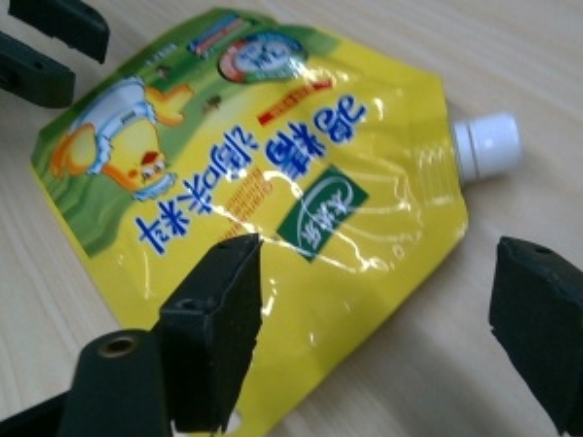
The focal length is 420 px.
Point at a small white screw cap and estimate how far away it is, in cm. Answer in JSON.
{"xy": [488, 146], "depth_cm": 15.0}
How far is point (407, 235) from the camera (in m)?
0.14
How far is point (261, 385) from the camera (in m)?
0.14
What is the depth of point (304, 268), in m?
0.14
